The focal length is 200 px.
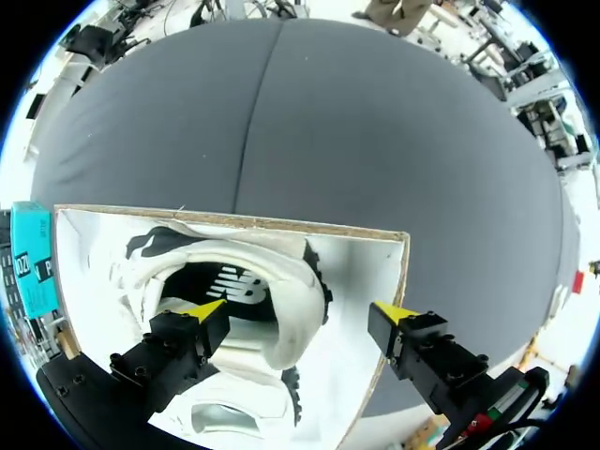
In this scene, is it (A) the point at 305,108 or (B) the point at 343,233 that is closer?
(B) the point at 343,233

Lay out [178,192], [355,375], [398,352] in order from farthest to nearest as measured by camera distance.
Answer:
[178,192] > [355,375] > [398,352]

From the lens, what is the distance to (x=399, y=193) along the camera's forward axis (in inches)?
8.00

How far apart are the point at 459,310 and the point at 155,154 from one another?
0.488 m

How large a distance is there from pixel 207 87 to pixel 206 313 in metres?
0.267

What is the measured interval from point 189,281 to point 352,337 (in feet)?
0.510

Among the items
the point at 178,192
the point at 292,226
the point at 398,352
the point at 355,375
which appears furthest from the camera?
the point at 178,192

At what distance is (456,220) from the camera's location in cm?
20.7

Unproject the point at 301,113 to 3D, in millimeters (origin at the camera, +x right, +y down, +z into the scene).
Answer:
(1, -132, 197)

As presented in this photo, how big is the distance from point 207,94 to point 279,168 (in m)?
0.151

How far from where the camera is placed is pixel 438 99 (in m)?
0.201

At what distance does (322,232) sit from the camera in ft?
0.327

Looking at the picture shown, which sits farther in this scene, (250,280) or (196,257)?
(250,280)

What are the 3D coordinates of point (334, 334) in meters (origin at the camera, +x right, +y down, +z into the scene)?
(0.038, 0.117, 0.199)

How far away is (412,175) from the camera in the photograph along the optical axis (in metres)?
0.203

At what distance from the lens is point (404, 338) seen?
6.3 centimetres

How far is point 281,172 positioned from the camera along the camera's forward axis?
199 mm

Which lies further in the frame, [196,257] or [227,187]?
[227,187]

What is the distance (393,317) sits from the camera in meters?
0.079

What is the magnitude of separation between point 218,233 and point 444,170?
271mm

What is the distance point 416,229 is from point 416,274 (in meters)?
0.055

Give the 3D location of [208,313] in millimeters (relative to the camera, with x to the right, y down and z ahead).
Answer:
(-45, 41, 84)

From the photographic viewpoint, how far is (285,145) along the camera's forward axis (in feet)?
0.651
